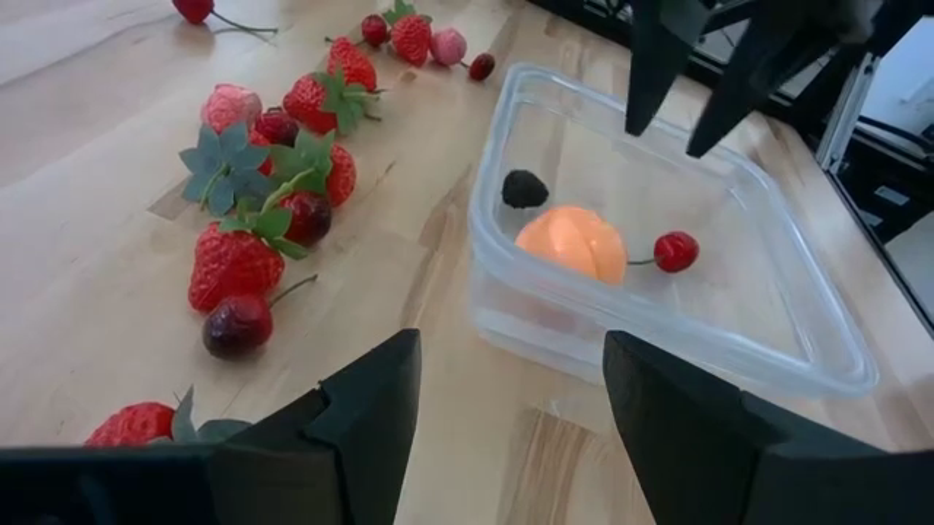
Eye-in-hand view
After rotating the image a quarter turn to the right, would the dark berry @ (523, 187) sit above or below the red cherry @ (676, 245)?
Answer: Above
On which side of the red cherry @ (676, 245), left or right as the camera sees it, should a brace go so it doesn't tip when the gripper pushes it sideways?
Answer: Right
